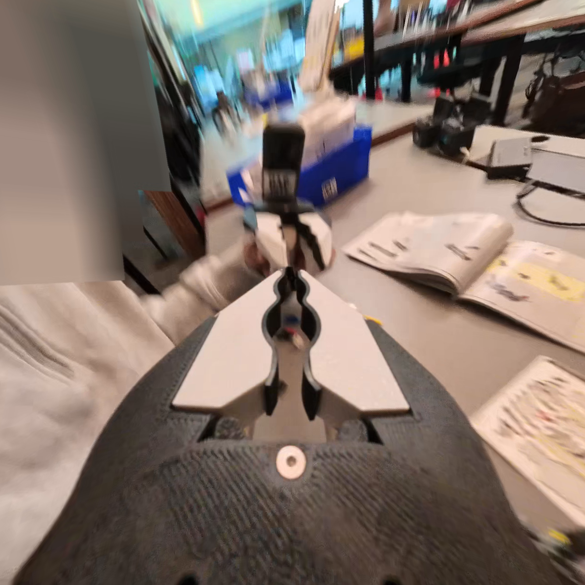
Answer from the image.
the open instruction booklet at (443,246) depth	321mm
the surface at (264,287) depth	115mm
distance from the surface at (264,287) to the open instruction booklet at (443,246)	300mm
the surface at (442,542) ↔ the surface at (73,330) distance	280mm
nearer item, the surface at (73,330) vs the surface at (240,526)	The surface at (240,526)
